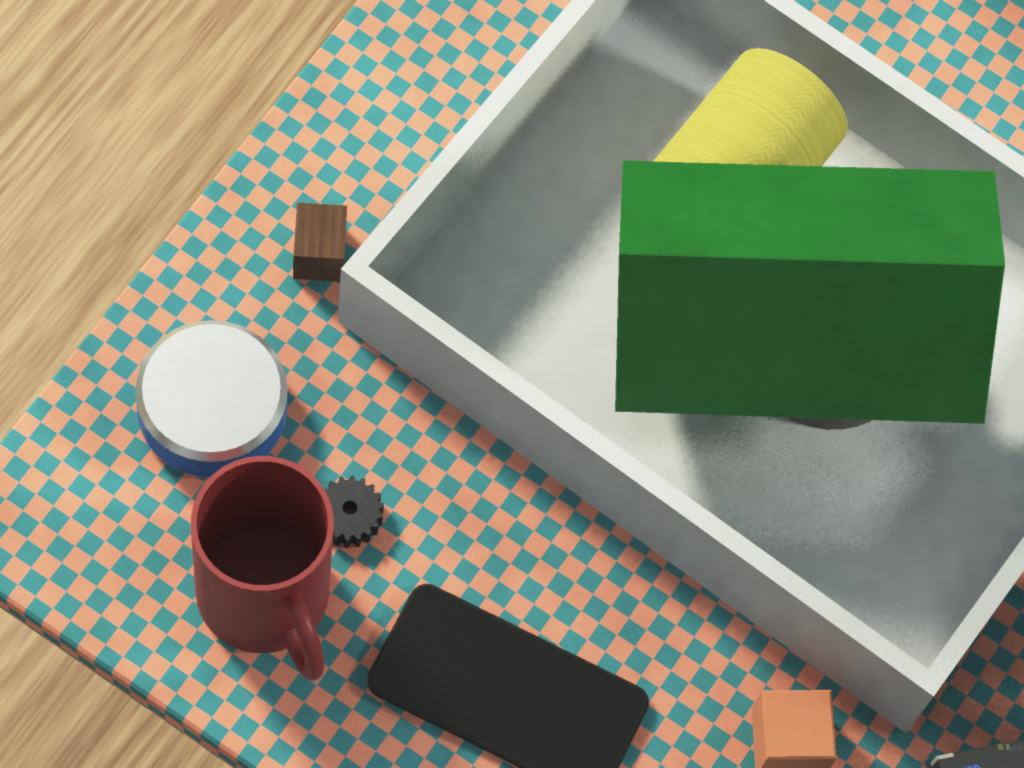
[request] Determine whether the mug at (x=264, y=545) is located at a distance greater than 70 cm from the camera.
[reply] Yes
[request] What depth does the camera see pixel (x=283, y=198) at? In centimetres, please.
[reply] About 177 cm from the camera.
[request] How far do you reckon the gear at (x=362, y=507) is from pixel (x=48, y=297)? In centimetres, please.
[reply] roughly 83 cm
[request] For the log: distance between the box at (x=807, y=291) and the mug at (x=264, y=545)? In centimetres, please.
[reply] Looks like 34 cm.
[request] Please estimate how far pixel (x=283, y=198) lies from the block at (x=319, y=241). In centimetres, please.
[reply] Roughly 6 cm.
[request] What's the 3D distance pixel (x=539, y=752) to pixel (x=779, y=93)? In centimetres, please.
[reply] Straight line: 40 cm.
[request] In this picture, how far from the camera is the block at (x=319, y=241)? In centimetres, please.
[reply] That's 172 cm.
